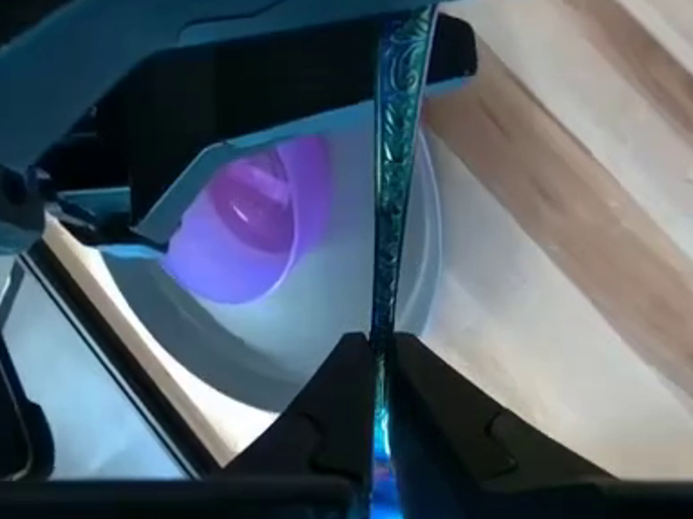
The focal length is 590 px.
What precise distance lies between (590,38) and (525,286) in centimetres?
11.0

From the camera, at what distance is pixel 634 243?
9.58 inches

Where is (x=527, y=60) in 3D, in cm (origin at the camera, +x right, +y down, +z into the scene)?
(7.4, -8.2, 24.1)

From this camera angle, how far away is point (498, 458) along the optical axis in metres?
0.06

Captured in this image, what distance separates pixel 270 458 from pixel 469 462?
0.070 feet

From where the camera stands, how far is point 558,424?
0.29 metres

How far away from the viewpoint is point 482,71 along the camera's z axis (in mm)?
253

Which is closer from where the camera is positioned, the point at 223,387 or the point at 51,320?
the point at 223,387

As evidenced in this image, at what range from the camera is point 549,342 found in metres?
0.28

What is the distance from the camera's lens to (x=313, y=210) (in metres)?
0.29

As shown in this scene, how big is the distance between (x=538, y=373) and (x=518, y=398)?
0.78 inches

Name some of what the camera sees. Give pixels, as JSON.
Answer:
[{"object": "teal-handled fork", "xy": [388, 185]}]

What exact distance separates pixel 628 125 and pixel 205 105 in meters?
0.17

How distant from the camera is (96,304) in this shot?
481mm

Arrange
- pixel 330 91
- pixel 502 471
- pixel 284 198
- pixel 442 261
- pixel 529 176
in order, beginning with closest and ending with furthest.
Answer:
pixel 502 471 < pixel 330 91 < pixel 529 176 < pixel 442 261 < pixel 284 198

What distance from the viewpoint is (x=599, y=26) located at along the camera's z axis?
22.3cm

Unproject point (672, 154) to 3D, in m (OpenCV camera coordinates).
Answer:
(0.124, -0.040, 0.225)

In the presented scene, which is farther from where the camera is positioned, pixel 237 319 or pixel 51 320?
pixel 51 320
